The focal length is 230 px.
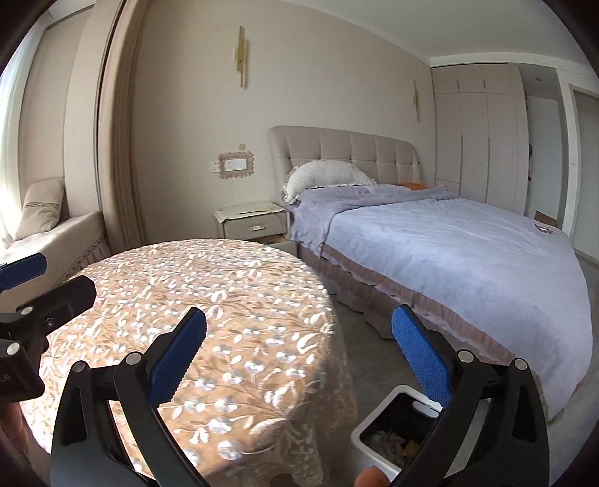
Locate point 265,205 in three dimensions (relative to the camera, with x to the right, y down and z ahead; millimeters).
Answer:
(-249, -300, 1687)

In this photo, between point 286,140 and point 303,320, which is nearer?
point 303,320

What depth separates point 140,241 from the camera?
125.6 cm

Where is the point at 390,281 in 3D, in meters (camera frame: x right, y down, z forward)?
(0.381, 0.148, 0.895)

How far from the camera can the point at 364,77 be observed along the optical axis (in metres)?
1.885

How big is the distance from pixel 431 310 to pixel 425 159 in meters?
2.773

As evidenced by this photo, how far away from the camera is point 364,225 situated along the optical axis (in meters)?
1.050

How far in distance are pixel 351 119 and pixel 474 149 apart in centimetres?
188.8

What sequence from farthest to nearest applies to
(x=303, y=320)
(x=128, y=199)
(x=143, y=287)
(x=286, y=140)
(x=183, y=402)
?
1. (x=286, y=140)
2. (x=128, y=199)
3. (x=143, y=287)
4. (x=303, y=320)
5. (x=183, y=402)

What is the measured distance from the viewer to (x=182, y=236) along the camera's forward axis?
1614mm

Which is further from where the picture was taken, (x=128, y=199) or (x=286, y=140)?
(x=286, y=140)

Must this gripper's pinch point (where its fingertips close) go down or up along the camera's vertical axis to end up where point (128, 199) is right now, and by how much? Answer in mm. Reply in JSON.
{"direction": "up", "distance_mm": 315}

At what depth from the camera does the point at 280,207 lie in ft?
5.343

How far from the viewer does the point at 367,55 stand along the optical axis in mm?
1804

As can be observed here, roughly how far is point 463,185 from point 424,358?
348.9cm

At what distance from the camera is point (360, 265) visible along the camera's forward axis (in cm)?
105.3

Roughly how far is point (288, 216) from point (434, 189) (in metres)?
1.550

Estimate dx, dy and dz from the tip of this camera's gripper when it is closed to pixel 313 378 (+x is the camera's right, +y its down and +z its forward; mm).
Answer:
(17, 123, 115)

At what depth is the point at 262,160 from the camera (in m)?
1.735

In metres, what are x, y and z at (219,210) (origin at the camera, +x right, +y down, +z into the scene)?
(-0.600, -0.273, 1.670)

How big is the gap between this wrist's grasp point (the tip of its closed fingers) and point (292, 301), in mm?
284

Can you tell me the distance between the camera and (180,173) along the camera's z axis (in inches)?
57.83

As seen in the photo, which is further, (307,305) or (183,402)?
(307,305)

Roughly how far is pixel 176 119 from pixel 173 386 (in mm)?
1787

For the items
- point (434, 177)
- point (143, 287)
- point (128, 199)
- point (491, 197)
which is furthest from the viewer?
point (434, 177)

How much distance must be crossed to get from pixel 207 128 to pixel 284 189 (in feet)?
2.501

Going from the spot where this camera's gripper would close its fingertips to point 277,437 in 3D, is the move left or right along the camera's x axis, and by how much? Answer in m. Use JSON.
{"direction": "left", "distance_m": 0.022}
